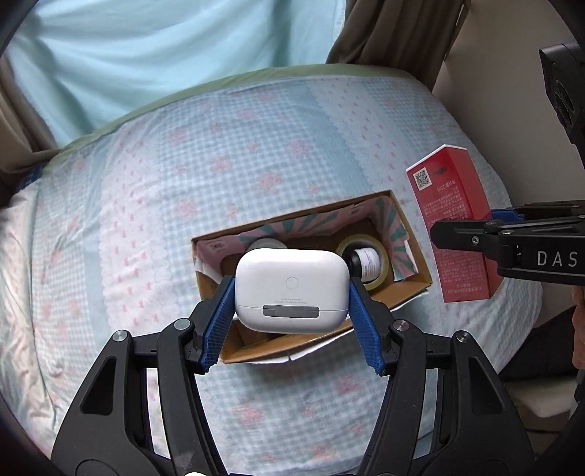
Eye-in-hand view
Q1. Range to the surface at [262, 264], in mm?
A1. 107 mm

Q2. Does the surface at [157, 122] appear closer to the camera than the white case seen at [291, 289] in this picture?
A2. no

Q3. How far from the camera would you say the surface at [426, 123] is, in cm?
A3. 53.4 cm

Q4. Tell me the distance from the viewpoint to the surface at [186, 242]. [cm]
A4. 37.2 cm

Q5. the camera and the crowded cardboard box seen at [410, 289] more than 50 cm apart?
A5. no

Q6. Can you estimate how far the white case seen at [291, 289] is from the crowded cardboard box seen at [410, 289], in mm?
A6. 266 mm

